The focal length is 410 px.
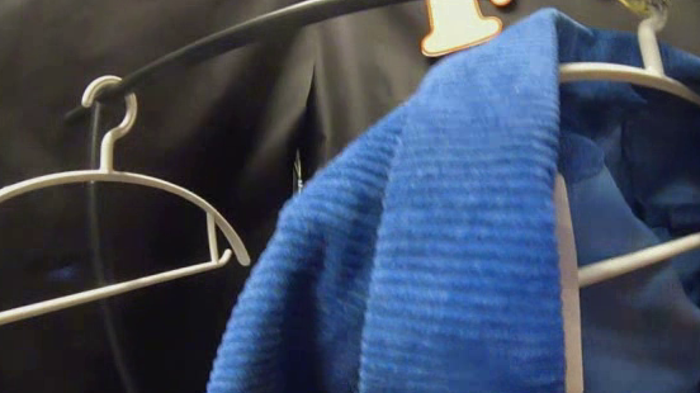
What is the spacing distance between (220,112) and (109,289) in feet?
1.49

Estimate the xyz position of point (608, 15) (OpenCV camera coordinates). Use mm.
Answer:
(403, -383, 532)

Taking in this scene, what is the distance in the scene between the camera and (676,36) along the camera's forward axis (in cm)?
45.2

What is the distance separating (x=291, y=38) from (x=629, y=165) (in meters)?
0.79

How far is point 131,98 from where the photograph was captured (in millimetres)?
297

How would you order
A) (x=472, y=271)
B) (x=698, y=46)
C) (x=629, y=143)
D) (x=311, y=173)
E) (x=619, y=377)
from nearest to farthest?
(x=472, y=271)
(x=619, y=377)
(x=629, y=143)
(x=698, y=46)
(x=311, y=173)

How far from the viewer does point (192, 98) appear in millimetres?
595

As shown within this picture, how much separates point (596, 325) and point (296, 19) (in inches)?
9.24

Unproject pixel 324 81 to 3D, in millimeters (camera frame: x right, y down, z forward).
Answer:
(-66, -281, 848)

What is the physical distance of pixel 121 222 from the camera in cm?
46.0

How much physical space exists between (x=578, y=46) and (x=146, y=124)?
21.03 inches

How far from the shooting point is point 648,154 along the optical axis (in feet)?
0.57

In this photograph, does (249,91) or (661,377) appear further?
(249,91)

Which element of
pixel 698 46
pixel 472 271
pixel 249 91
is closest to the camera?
pixel 472 271

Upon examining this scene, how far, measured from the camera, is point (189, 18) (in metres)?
0.59

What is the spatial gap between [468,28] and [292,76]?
0.36 m

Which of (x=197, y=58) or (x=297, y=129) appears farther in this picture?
(x=297, y=129)

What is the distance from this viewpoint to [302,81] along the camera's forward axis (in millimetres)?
816

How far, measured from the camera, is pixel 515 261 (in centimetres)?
6.7

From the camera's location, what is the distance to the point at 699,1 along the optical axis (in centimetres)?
41.9

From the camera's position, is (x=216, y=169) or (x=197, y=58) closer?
(x=197, y=58)

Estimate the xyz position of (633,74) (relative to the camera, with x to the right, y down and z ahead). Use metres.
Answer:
(0.113, -0.066, 0.135)

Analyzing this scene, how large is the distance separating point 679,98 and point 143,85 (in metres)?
0.34
